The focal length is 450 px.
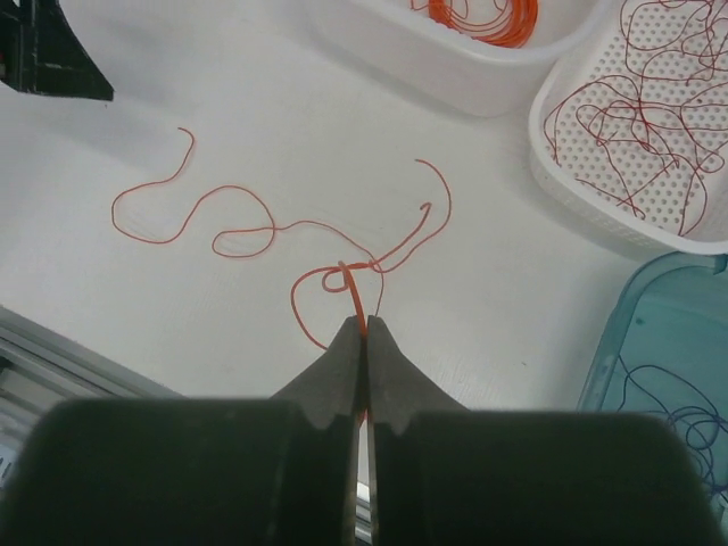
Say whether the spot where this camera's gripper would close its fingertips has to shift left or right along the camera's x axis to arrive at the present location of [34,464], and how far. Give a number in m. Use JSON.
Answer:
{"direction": "left", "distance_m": 0.022}

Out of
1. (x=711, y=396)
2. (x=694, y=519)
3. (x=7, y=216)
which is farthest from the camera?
(x=7, y=216)

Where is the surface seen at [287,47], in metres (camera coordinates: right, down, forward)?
(-0.099, -0.292, 0.555)

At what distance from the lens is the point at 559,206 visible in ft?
1.642

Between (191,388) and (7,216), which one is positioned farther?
(7,216)

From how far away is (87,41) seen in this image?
1.879 ft

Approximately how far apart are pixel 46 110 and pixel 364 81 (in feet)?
1.330

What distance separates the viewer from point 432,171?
51.5 cm

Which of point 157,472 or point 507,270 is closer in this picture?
point 157,472

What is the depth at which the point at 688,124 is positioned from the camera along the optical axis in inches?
19.79

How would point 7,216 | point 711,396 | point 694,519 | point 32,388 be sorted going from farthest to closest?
point 7,216 > point 32,388 > point 711,396 > point 694,519

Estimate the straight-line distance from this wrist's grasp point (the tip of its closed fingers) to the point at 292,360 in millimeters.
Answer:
351

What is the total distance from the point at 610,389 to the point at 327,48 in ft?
1.684

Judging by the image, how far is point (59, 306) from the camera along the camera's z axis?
1.674 ft

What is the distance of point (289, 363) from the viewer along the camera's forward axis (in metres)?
0.484

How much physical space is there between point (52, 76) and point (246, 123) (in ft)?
0.707

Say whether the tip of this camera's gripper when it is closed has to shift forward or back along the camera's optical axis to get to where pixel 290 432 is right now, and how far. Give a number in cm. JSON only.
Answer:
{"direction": "back", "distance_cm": 11.7}

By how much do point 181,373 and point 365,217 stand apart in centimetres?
26.9

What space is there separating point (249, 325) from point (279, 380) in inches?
2.72

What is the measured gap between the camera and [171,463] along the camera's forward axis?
0.100 feet

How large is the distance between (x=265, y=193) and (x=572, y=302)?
0.367 metres

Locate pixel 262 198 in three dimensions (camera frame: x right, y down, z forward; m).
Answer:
(-0.121, -0.095, 0.520)

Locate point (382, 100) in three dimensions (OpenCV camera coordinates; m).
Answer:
(0.021, -0.216, 0.535)

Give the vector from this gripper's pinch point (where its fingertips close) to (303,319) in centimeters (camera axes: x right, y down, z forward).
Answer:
(-6.8, 2.6, 34.2)

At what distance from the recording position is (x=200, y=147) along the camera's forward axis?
536 mm

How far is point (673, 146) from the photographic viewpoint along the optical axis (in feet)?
1.638

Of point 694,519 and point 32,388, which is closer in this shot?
point 694,519
